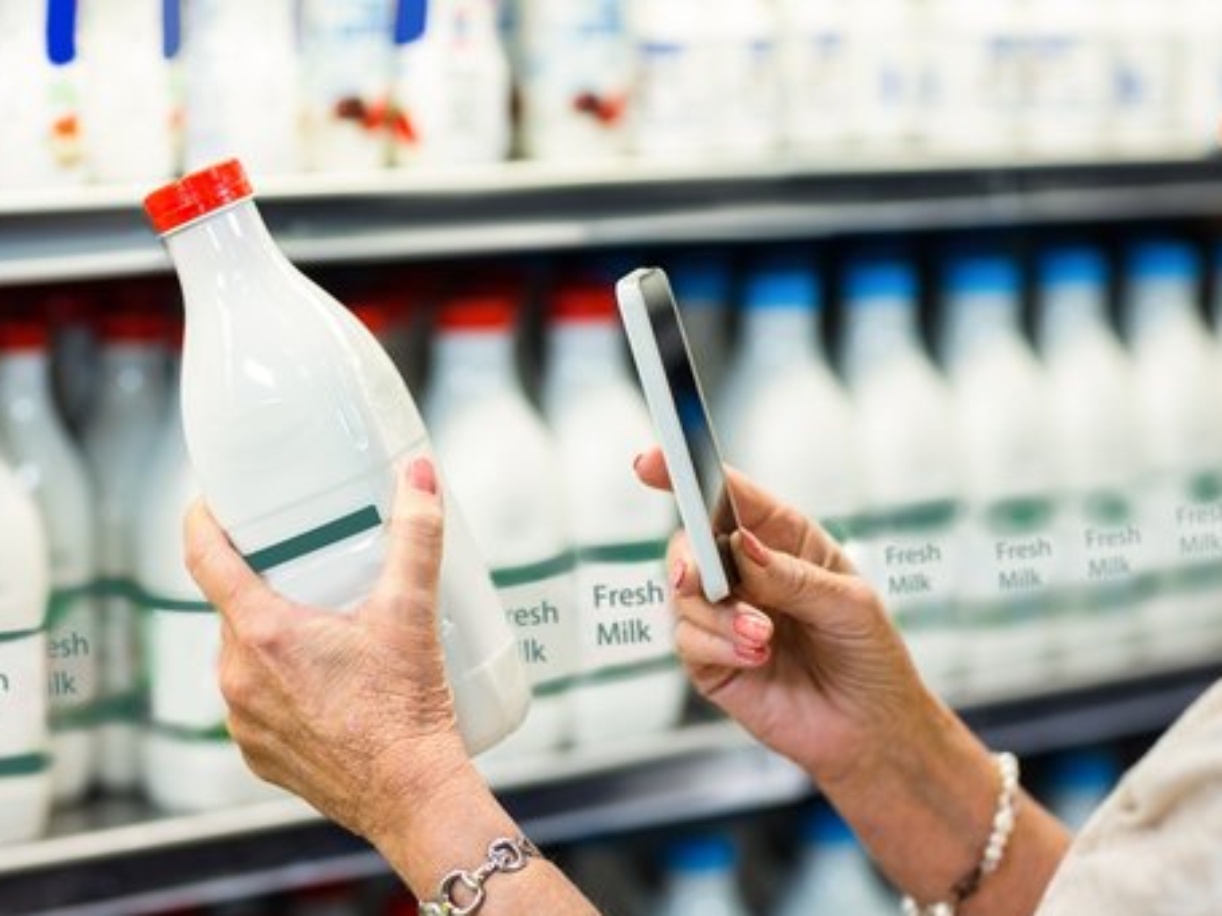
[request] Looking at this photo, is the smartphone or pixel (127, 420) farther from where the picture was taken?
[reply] pixel (127, 420)
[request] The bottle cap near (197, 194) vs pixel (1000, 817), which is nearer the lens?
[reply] the bottle cap near (197, 194)
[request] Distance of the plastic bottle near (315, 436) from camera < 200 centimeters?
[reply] yes
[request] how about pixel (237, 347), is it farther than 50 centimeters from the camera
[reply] yes
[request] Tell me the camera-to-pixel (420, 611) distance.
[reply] 98.5 centimeters
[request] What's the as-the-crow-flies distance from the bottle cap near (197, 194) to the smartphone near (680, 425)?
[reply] 19.4 centimeters
